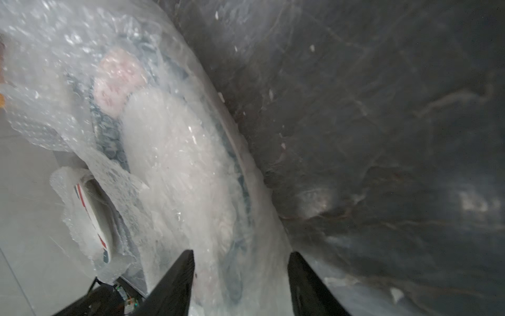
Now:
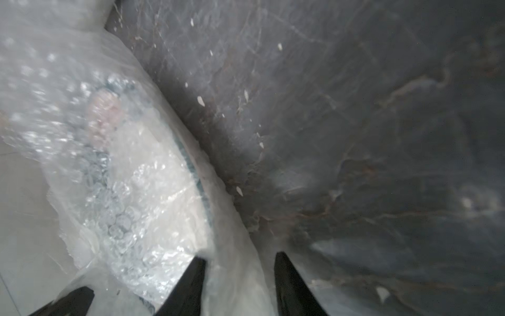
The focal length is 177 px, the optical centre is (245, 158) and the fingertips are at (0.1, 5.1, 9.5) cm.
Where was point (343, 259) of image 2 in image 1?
[359, 260]
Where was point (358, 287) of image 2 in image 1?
[371, 287]
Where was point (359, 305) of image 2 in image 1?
[371, 303]
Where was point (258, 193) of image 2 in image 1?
[276, 192]
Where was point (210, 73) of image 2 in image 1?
[233, 70]
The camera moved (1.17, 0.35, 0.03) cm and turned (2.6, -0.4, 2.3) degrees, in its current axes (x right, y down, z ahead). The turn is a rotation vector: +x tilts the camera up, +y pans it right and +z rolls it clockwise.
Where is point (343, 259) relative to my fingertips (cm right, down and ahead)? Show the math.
Match in image 1: (359, 260)
Lens distortion: small
Corrected for the turn = (359, 260) rotated by (-2.6, 0.4, -2.3) degrees = (368, 267)
Parallax in x = 368 - 343 = 25 px
Pixels from centre = 368 - 245 = 123 px
Depth = (focal length × move right - pixels from centre × move ahead) / parallax = (177 × 1.17 - 123 × 0.03) / 25 = (207.09 - 3.69) / 25 = 203.4 / 25 = 8.1 cm
Right of the camera ≈ 4.5 cm
Down from the camera ≈ 4.3 cm
Offset = (right, down, depth) - fingertips = (4.5, 4.3, 8.1) - (0.1, 5.1, 9.5) = (4.4, -0.8, -1.4) cm
Between the fingers? maybe
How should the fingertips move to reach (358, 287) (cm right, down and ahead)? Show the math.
Match in image 1: (371, 287)
Lens distortion: small
Corrected for the turn = (371, 287) rotated by (-2.6, 0.4, -2.3) degrees = (383, 295)
Parallax in x = 383 - 358 = 25 px
Pixels from centre = 383 - 245 = 138 px
Depth = (focal length × move right - pixels from centre × move ahead) / parallax = (177 × 1.17 - 138 × 0.03) / 25 = (207.09 - 4.14) / 25 = 202.95 / 25 = 8.1 cm
Right of the camera ≈ 5.2 cm
Down from the camera ≈ 5.5 cm
Offset = (right, down, depth) - fingertips = (5.2, 5.5, 8.1) - (0.1, 5.1, 9.5) = (5.1, 0.4, -1.4) cm
Between the fingers? no
